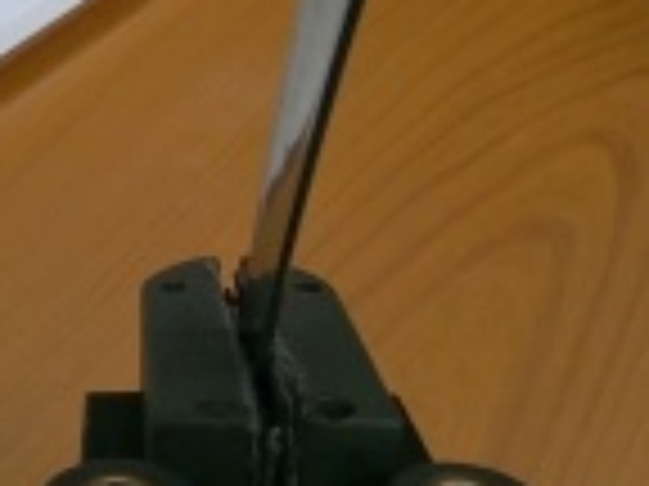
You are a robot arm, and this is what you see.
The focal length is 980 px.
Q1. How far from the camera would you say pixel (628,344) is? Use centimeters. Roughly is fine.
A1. ~27 cm.

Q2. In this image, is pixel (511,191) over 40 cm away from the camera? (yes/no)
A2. No.

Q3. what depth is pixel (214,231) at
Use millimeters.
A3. ~259 mm.

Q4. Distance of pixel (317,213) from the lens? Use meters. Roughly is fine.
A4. ~0.27 m.

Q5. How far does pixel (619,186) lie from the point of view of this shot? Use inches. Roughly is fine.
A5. ~12 in.

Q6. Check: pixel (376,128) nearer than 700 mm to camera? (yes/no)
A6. Yes.

